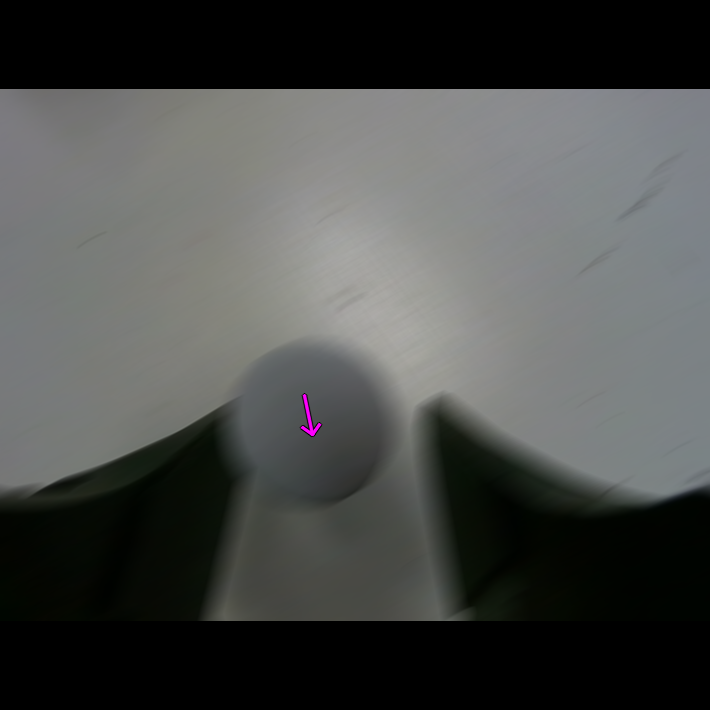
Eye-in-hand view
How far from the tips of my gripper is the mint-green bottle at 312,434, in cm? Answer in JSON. {"result_cm": 7.2}
